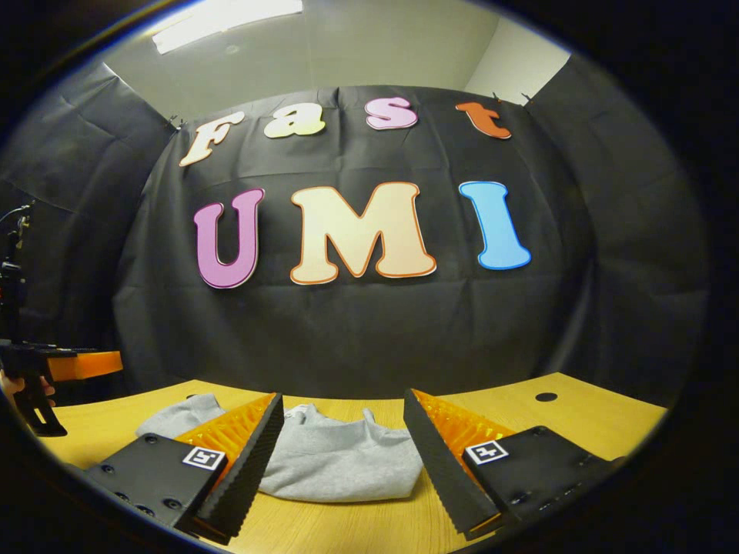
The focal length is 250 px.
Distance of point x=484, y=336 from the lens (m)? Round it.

0.57 m

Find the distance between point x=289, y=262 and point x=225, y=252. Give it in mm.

209 mm

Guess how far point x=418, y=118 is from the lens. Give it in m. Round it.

0.67 m

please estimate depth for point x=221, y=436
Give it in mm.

69 mm

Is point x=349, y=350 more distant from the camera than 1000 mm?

nope

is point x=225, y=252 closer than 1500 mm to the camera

yep

